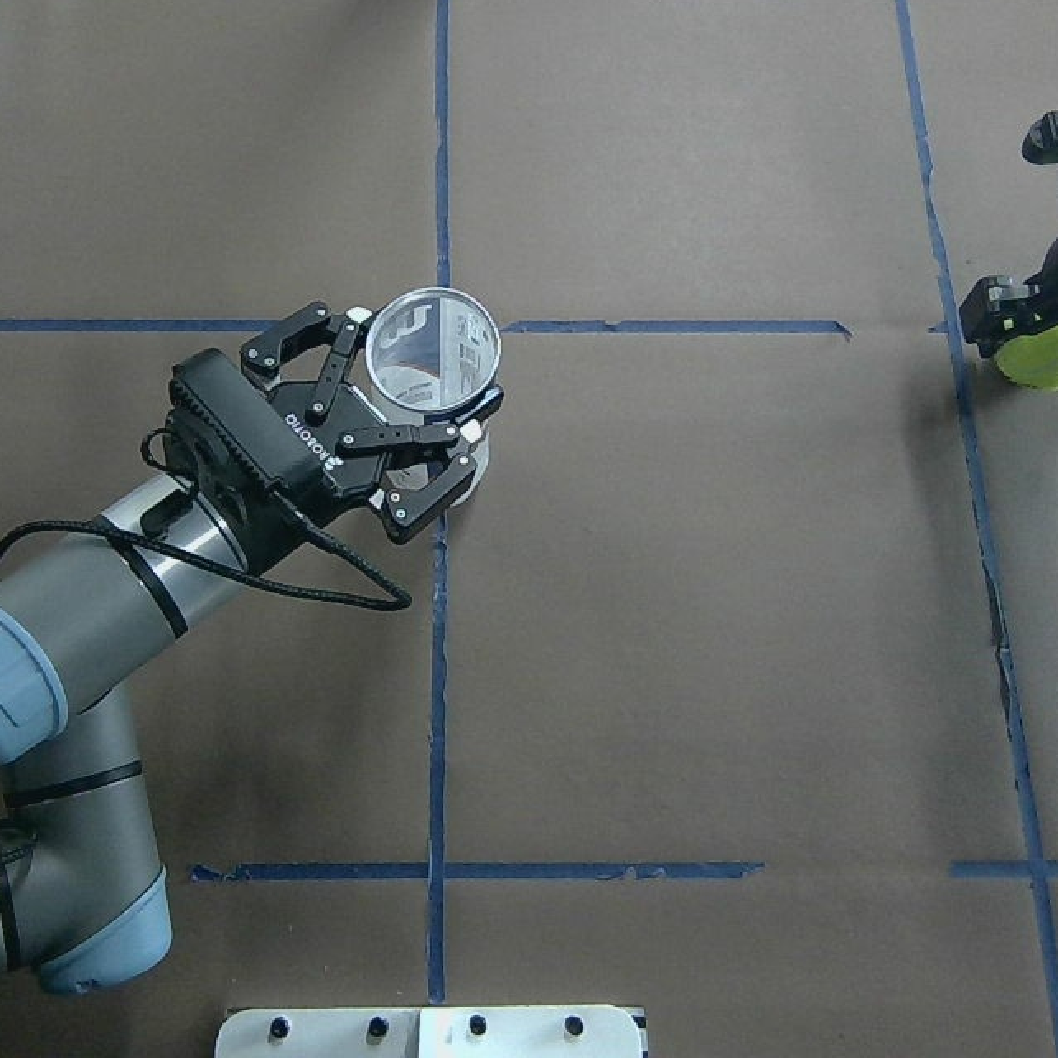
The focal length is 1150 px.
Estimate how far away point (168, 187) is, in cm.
93.8
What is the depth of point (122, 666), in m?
0.562
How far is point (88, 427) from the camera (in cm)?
86.5
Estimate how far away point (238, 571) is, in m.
0.586
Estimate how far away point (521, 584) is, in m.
0.822
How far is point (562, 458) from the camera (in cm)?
85.7
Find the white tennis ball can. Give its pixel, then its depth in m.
(432, 350), 0.747 m
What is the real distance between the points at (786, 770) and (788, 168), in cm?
48.2
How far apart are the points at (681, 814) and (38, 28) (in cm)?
82.2
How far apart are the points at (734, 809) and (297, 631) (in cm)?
32.1
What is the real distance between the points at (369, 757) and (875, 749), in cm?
34.6
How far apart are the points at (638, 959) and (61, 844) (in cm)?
36.7
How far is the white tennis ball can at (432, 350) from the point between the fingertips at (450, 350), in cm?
7.1
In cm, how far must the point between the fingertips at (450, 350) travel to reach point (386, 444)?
8.4
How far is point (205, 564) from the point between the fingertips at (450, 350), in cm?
19.8
